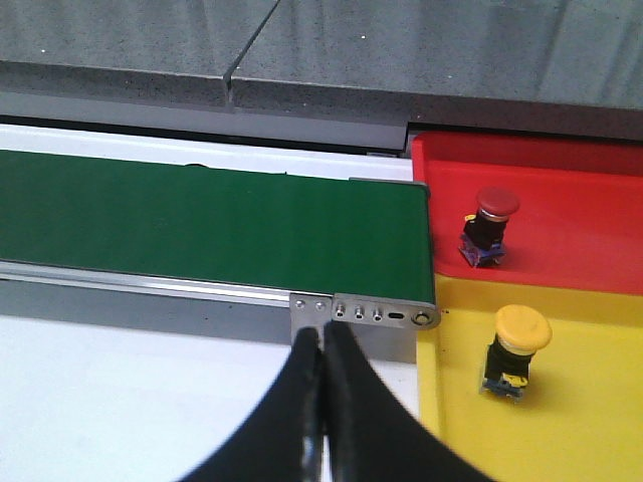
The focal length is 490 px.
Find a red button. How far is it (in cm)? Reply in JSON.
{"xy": [498, 201], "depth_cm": 44.5}
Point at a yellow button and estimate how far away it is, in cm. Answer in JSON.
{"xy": [523, 328], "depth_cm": 34.1}
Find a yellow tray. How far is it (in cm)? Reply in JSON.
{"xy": [575, 427], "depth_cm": 36.6}
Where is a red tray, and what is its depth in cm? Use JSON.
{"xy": [575, 233], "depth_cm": 52.7}
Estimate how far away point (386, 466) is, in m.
0.06
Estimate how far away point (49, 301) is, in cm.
45.4
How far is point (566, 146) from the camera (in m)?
0.59
